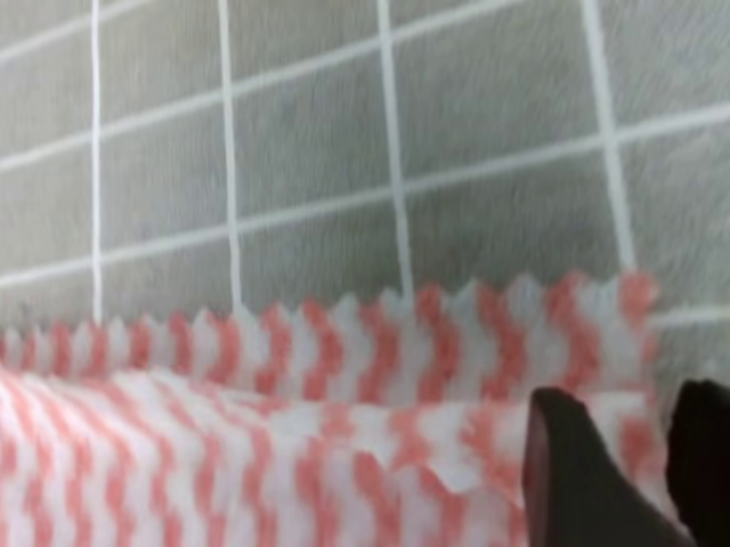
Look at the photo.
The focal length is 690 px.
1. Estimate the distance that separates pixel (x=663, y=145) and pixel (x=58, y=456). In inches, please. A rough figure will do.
About 7 inches.
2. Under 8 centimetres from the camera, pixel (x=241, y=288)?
No.
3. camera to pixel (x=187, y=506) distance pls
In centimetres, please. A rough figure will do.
About 17 centimetres.
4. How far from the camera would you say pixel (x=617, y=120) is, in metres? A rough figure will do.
About 0.15 metres.
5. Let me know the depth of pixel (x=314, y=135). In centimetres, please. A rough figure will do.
About 18 centimetres.
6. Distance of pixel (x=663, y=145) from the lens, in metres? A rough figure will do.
About 0.14 metres.
